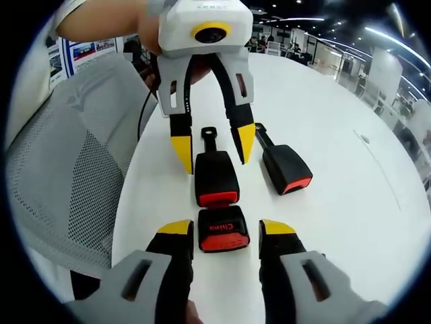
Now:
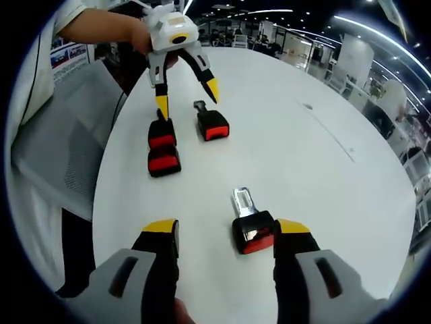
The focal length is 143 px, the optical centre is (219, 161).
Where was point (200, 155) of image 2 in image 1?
[267, 214]
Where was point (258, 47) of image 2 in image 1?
[291, 56]
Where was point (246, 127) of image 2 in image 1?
[315, 168]
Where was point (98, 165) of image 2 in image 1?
[115, 198]
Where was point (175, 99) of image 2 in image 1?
[221, 113]
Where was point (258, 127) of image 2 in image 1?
[327, 169]
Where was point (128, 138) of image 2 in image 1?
[157, 168]
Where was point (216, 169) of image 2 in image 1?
hidden
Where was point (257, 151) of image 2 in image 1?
[329, 206]
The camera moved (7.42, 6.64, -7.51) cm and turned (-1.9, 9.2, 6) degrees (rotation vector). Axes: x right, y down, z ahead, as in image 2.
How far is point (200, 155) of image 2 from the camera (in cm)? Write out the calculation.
In image 1: (267, 214)
Lens distortion: too large to triangulate
Depth ≈ 25.2 cm
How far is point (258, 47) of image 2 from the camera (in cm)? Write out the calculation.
In image 1: (291, 56)
Lens distortion: too large to triangulate
Depth ≈ 324.0 cm
